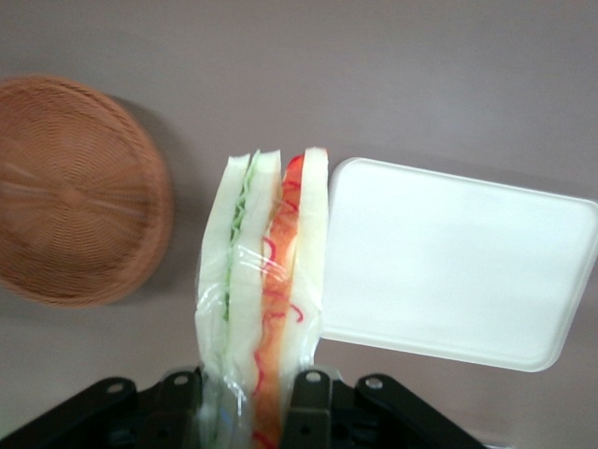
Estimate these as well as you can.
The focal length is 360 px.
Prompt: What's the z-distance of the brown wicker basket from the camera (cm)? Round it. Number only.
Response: 50

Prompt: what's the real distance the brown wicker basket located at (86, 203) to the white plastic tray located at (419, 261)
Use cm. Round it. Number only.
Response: 47

